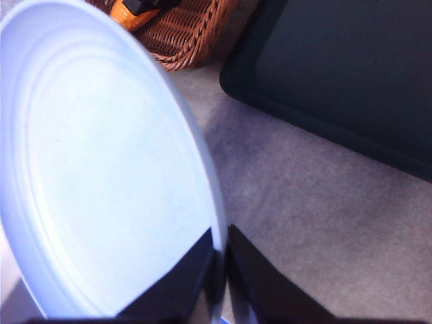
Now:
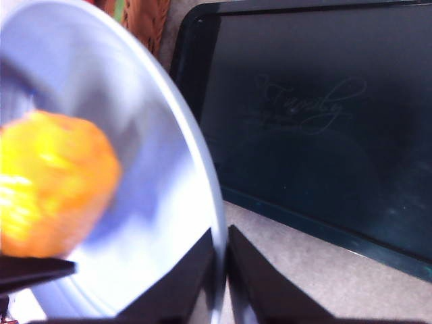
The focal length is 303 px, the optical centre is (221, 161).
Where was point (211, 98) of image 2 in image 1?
[292, 38]
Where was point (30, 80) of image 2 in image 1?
out of view
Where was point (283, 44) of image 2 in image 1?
[369, 9]
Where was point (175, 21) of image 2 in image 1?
out of view
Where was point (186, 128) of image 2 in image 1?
moved
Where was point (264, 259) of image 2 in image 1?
on the gripper
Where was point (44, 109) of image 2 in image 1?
out of view
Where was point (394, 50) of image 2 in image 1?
out of view
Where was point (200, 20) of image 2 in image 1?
out of view
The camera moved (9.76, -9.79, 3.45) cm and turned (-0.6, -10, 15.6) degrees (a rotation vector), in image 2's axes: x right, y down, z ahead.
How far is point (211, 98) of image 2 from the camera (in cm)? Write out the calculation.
Match in image 1: (292, 38)
Lens distortion: small
With the camera's turn undone = (292, 38) rotated by (0.6, 10, -15.6) degrees = (311, 6)
Shift in x = 311 - 211 = 100 px
Pixels from centre = 311 - 221 = 90 px
Depth = (focal length × move right - pixels from centre × move ahead) / shift = (303 × 9.76 - 90 × 3.45) / 100 = (2957.28 - 310.5) / 100 = 2646.78 / 100 = 26.5 cm
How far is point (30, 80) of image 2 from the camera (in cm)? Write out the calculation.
Match in image 1: out of view, so can't triangulate
Depth ≈ 15.5 cm
